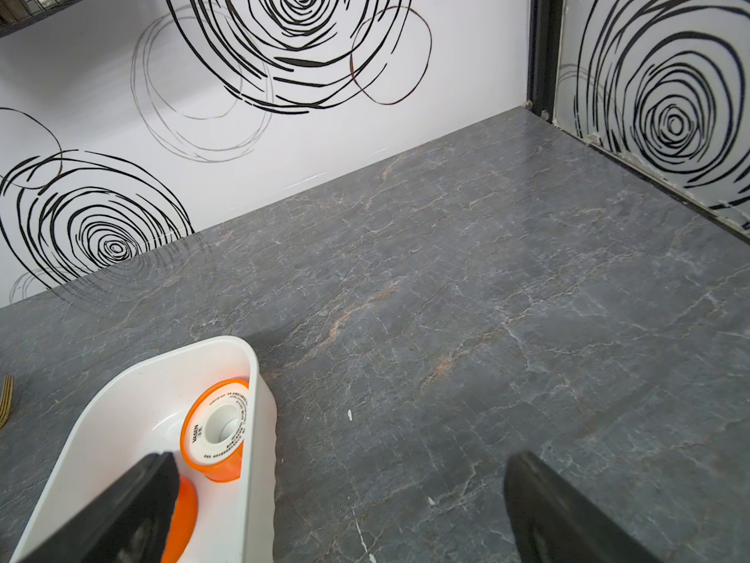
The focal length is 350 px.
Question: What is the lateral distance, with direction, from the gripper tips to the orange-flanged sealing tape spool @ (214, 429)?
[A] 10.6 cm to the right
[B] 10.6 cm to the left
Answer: B

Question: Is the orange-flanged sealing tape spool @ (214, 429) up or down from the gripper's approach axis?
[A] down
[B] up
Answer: A

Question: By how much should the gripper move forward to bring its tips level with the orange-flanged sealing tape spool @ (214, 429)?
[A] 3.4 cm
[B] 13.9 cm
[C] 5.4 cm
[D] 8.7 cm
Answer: B

